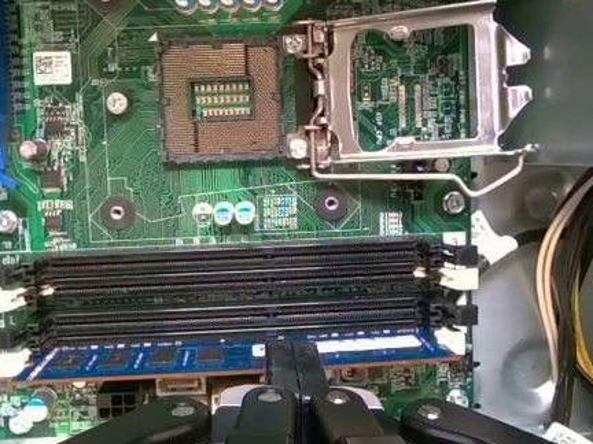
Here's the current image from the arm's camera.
Prompt: How far do you reckon point 47,322 is from the open processor socket at 217,102? Tell me briefly.
Response: roughly 9.6cm

Prompt: Estimate depth: the ram at 143,356. Tell me briefly.
Response: Somewhere near 17.8cm.

Prompt: For this image, determine the depth of the motherboard at 88,170. Tell me briefly.
Response: About 18.3cm from the camera.

Prompt: Find the real distance, not the image one, between the ram at 143,356 and the motherboard at 88,170. Tell me briefly.
Response: It comes to 6.6cm.

Prompt: The open processor socket at 217,102 is how far from the camera? Tell me briefly.
Response: 18.4cm from the camera.

Prompt: Tell me if point 54,29 is beyond 9cm from the camera.
Response: yes

Prompt: hey which is further back, point 456,141 or point 279,429
Tell me briefly.
Response: Point 456,141 is the farther one.

Prompt: Give me the range from the camera to point 143,144. Tell me briefly.
Response: Close to 18.4cm.

